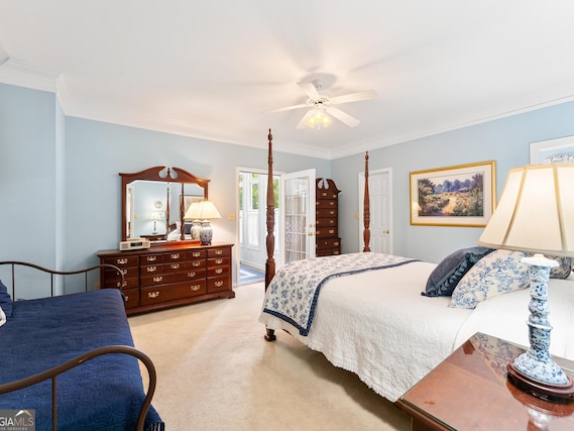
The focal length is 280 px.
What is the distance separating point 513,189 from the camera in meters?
0.87

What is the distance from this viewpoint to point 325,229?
521cm

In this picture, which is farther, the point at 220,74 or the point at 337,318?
the point at 220,74

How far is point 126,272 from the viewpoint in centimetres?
336

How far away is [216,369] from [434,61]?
3.17 m

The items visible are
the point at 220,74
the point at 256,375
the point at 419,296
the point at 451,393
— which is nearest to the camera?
the point at 451,393

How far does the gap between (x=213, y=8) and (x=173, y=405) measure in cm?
259

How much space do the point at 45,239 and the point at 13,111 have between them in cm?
120

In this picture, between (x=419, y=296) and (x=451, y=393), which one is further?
(x=419, y=296)

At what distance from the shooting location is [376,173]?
4.84 m

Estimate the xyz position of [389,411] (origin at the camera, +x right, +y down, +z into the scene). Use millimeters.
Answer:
(649, 1229, 1736)

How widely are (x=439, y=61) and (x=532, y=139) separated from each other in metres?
1.71

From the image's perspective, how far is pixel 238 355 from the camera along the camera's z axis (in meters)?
2.46

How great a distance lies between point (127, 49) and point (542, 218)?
286 cm

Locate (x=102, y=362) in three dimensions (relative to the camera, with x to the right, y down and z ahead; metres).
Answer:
(-0.78, 0.63, 1.20)

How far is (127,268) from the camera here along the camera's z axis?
3365 mm

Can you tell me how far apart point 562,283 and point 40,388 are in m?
2.56

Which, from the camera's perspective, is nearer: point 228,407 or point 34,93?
point 228,407

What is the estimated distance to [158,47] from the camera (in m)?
2.26

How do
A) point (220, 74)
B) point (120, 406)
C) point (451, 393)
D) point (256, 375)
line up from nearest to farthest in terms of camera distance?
point (451, 393) → point (120, 406) → point (256, 375) → point (220, 74)

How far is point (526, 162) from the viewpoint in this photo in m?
3.15

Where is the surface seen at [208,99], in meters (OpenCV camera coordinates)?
(-0.90, -1.34, 3.25)

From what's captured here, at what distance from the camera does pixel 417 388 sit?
861 mm
